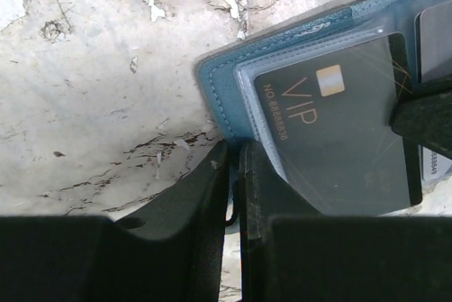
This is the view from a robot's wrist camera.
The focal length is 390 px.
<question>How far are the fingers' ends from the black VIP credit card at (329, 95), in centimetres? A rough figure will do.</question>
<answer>Around 4 centimetres, I'd say.</answer>
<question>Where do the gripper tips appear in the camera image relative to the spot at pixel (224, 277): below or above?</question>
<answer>The gripper tips appear above the spot at pixel (224, 277) in the camera image.</answer>
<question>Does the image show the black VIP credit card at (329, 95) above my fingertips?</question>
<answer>Yes.</answer>
